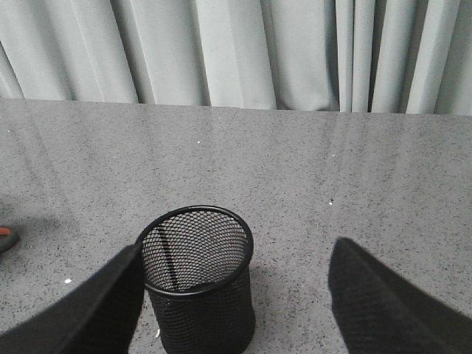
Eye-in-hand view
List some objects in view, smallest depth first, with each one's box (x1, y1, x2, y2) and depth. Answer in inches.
- black mesh pen holder: [139, 206, 255, 354]; 13.0 in
- white curtain: [0, 0, 472, 114]; 24.9 in

